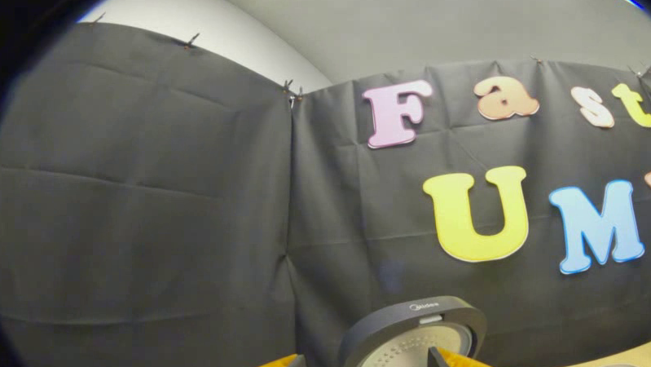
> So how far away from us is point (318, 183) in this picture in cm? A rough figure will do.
105 centimetres
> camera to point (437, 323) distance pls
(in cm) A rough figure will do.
25 centimetres
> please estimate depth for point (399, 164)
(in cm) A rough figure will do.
91 centimetres
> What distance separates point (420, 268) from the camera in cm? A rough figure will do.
72 centimetres
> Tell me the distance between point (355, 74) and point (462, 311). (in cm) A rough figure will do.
353 centimetres
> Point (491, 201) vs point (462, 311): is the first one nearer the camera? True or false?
False
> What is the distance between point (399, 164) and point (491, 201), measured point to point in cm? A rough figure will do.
36 centimetres
